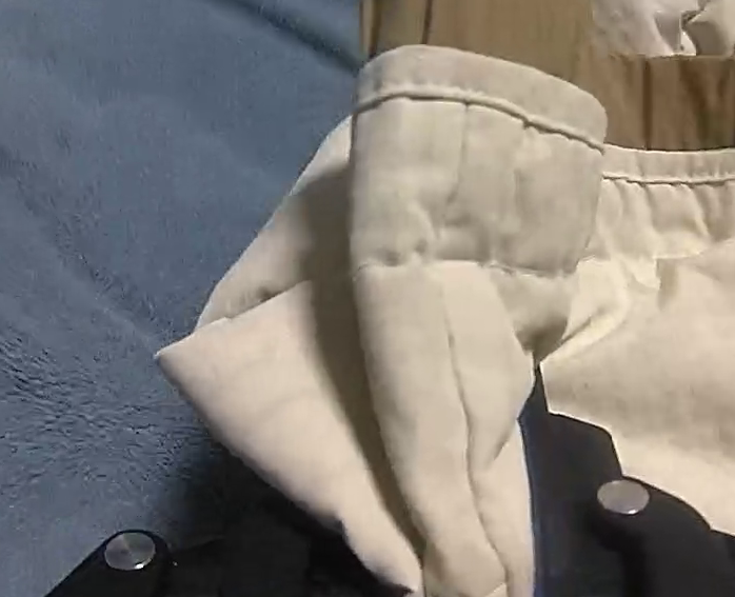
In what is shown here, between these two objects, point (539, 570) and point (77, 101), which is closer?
point (539, 570)

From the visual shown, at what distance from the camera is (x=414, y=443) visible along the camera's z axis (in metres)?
0.078

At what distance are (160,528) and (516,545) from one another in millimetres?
98

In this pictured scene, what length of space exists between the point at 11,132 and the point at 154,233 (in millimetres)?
62

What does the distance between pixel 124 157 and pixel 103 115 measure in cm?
2.0

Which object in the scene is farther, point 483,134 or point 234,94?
point 234,94

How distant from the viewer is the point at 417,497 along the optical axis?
76mm

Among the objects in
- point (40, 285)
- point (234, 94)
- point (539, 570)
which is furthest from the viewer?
point (234, 94)

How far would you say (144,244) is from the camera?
0.182 metres

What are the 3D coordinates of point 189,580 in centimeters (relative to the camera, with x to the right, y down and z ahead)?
(-2.3, 3.4, 7.2)

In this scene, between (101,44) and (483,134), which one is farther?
(101,44)

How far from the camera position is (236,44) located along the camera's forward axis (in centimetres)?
23.7

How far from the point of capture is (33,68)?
0.647 feet

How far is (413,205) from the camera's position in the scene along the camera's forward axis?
8.4 centimetres

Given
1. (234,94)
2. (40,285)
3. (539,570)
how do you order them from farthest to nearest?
(234,94) > (40,285) > (539,570)

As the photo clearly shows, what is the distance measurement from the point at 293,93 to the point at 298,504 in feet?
0.612

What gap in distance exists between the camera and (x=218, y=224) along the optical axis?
0.195 m

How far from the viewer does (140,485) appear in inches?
5.72

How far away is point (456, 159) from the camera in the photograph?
8.5cm

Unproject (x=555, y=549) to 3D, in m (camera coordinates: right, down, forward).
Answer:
(0.022, 0.032, 0.075)

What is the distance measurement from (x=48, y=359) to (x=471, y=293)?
0.119 m

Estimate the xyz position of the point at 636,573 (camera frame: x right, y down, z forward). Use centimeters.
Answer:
(3.0, 3.3, 6.7)
